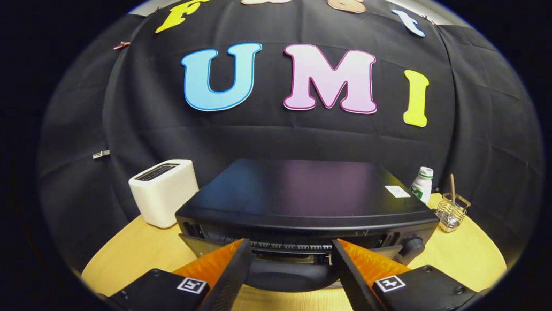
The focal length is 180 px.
the white slot toaster at pixel 162,191 distance from viewpoint: 36.5 cm
lens-to-control knob at pixel 413,247 distance: 13.2 cm
depth reading for the surface at 213,219: 16.6 cm
depth reading for the black toaster oven at pixel 305,197: 21.2 cm
the surface at 189,154 depth: 65.1 cm
more distant of the surface at 260,205 / the surface at 269,101: the surface at 269,101
the surface at 149,128 camera range: 61.4 cm
